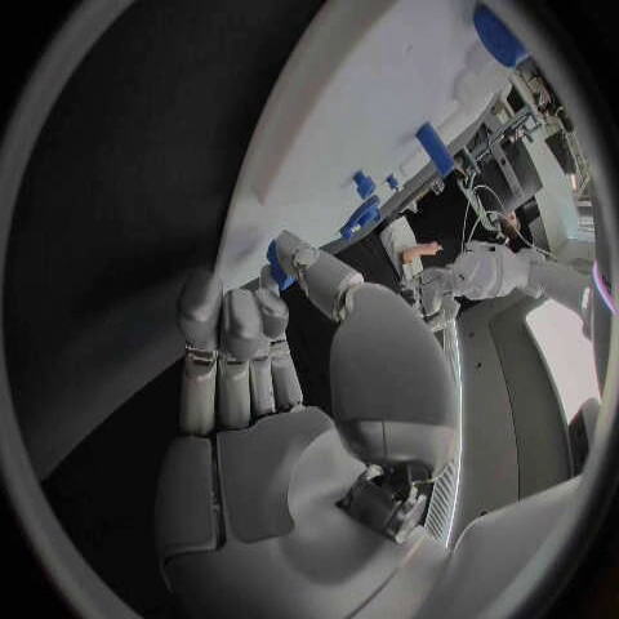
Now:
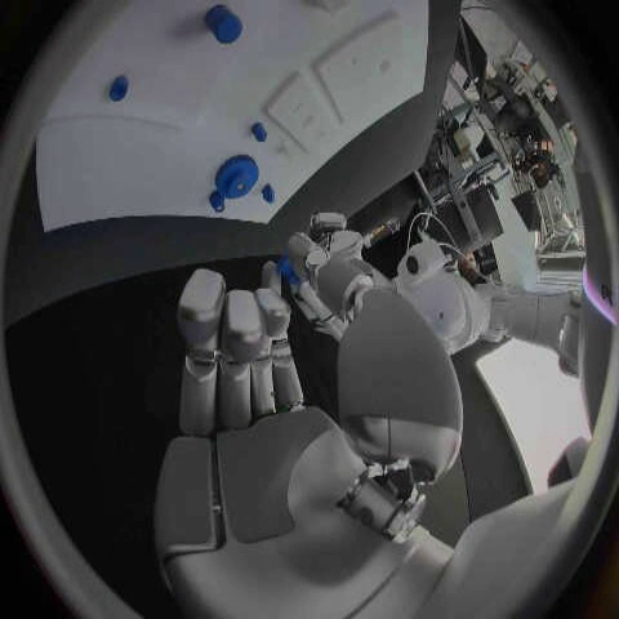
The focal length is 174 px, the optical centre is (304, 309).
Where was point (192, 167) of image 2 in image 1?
[346, 214]
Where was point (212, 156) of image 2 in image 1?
[359, 204]
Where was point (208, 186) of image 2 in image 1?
[345, 222]
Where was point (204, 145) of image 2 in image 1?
[360, 199]
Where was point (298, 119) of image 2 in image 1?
[416, 167]
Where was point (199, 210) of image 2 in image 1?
[330, 239]
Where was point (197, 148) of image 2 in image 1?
[356, 202]
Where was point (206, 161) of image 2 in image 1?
[355, 208]
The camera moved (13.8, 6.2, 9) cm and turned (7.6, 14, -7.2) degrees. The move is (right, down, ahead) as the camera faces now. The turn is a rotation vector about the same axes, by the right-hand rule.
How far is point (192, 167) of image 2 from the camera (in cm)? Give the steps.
Same point in image 1: (346, 214)
Lens distortion: too large to triangulate
Depth ≈ 14.8 cm
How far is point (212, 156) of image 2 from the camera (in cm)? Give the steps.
Same point in image 1: (359, 204)
Lens distortion: too large to triangulate
Depth ≈ 15.3 cm
